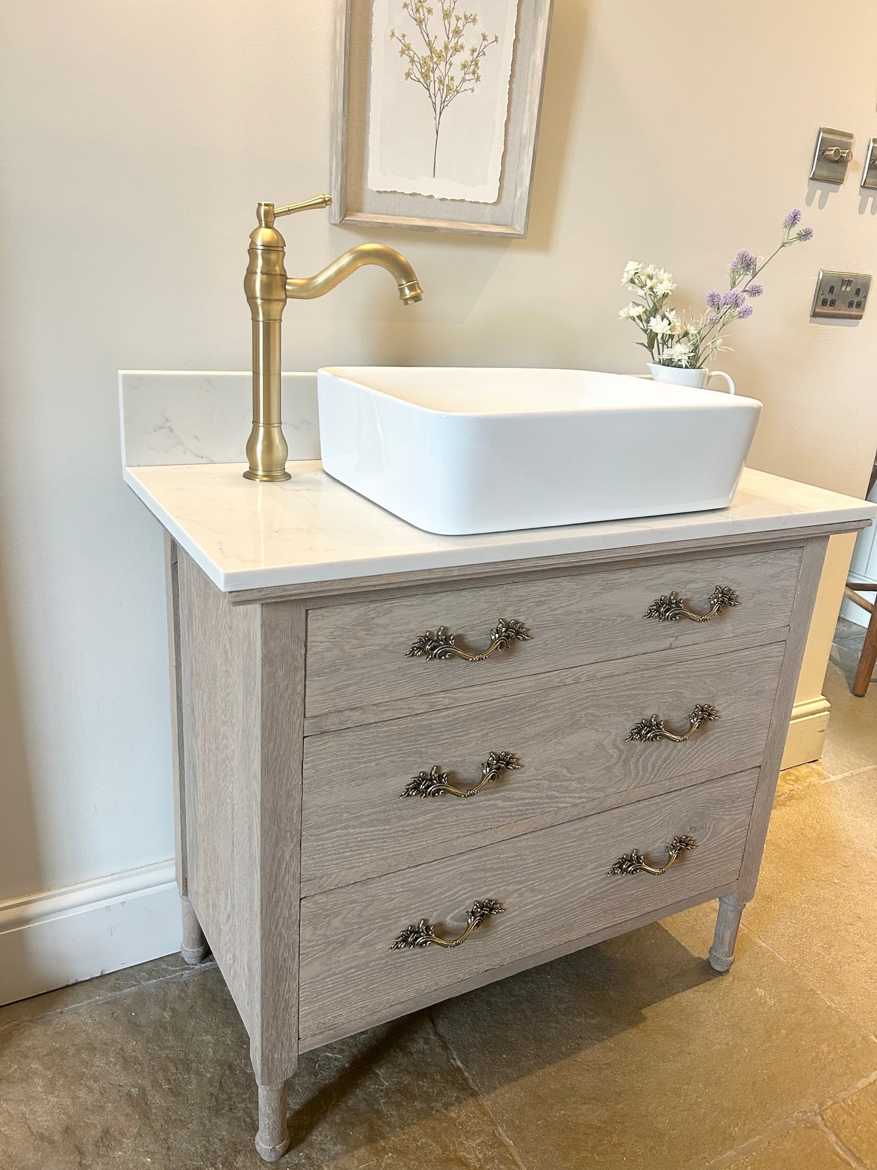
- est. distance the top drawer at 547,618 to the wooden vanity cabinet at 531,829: 0.30 m
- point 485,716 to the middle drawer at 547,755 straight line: 0.13 m
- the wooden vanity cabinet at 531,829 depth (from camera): 1.63 m
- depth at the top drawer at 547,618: 1.52 m
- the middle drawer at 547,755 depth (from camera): 1.60 m
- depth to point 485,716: 1.52 m
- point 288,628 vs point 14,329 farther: Point 14,329
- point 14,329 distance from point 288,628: 0.58 m
